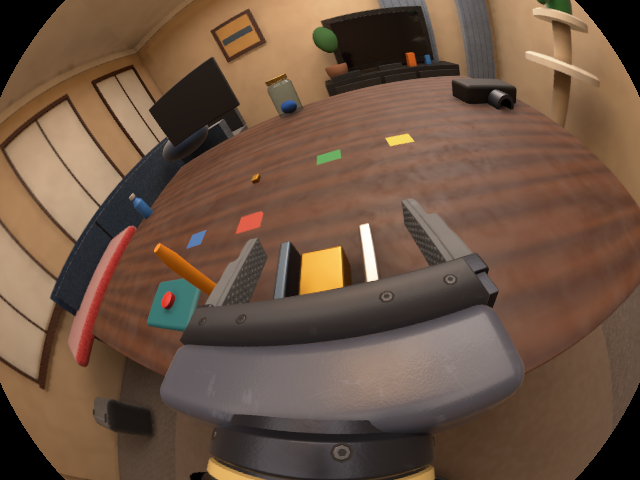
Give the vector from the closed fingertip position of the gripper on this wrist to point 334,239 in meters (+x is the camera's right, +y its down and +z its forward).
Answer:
(0.009, 0.006, 0.077)

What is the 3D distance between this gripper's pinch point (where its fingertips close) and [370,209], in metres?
0.105

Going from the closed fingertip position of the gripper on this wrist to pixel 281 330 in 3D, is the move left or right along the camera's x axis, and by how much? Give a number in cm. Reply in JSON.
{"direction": "left", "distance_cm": 1.9}

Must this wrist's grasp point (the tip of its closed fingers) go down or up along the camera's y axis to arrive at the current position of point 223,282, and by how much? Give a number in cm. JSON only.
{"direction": "down", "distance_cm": 3.3}

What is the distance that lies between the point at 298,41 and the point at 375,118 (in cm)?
270.4

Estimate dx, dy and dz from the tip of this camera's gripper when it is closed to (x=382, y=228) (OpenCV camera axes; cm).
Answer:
(6.0, -0.5, 6.4)

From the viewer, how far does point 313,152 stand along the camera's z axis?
15.18 inches

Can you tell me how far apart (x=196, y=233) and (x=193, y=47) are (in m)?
3.346

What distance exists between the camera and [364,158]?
0.314 m

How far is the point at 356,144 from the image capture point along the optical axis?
1.155ft

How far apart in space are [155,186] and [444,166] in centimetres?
225.3

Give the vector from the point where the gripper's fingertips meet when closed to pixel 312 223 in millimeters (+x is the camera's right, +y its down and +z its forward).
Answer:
(-16, -14, 106)

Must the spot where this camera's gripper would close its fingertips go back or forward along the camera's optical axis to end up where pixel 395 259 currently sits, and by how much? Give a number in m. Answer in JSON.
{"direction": "forward", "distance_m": 0.036}

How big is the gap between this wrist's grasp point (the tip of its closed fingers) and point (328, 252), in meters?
0.033

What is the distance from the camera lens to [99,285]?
0.690 metres

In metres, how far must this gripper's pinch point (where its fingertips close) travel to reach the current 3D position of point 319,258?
0.037

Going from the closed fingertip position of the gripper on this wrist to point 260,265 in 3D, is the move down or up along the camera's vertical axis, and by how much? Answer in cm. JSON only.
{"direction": "down", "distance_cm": 2.6}

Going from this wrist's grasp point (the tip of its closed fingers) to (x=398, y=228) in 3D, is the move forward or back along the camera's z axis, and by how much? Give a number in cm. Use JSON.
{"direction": "forward", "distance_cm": 5.6}

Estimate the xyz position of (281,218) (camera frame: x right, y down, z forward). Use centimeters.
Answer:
(-5.4, -3.0, 29.0)

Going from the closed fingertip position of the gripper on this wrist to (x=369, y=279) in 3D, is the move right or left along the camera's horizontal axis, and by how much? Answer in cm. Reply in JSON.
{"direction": "right", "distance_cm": 3.0}
